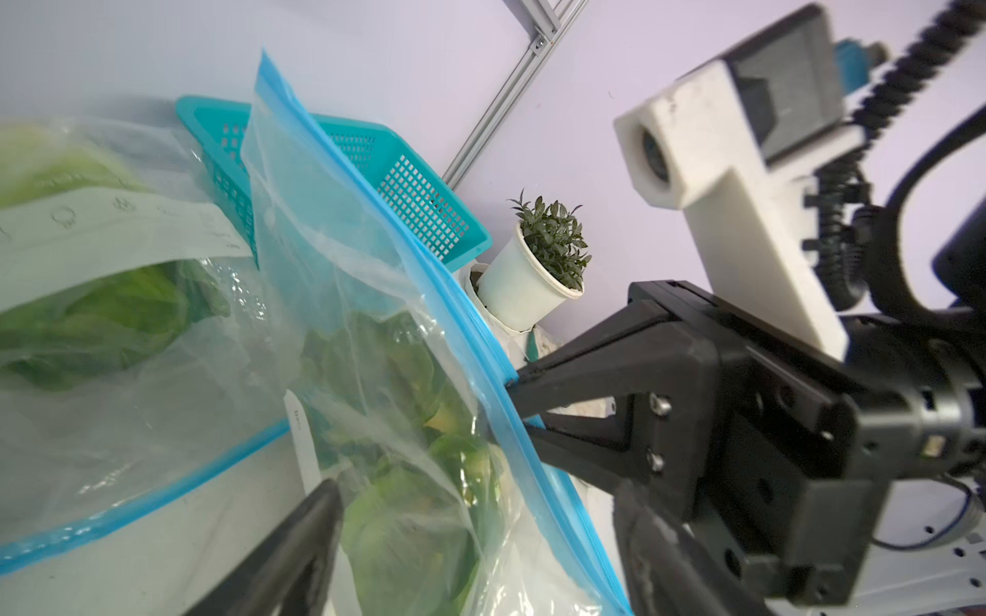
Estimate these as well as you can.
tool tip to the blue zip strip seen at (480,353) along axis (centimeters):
5.0
